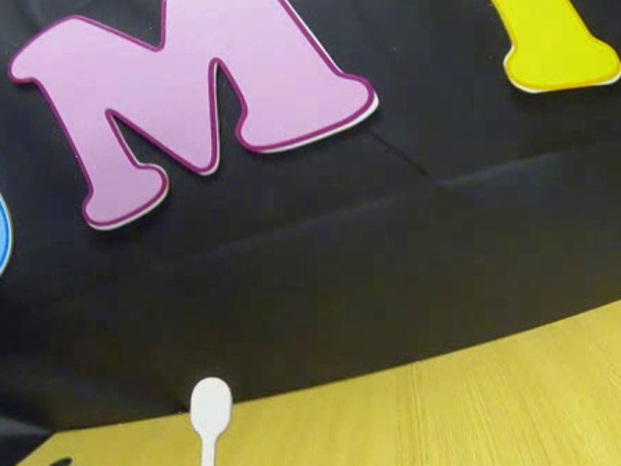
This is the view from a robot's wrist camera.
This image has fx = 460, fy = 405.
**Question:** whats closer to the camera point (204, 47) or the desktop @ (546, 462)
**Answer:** The desktop @ (546, 462).

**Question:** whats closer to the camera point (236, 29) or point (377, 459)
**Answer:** Point (377, 459).

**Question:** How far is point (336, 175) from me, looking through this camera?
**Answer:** 18.2 inches.

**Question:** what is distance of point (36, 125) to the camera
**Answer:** 17.8 inches.

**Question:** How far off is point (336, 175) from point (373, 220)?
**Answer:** 2.5 inches.

